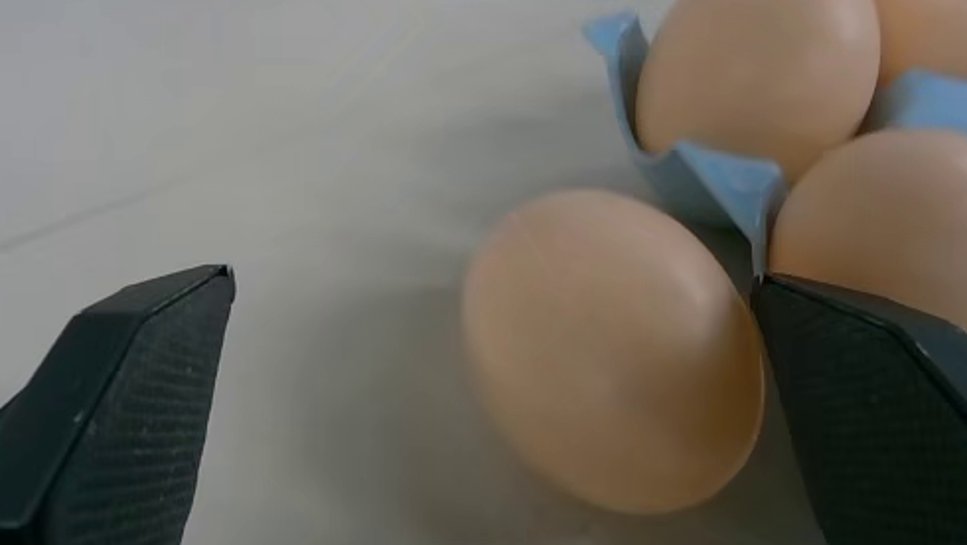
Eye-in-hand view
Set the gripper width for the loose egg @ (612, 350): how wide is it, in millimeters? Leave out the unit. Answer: 46
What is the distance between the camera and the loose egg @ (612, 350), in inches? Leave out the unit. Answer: 3.7
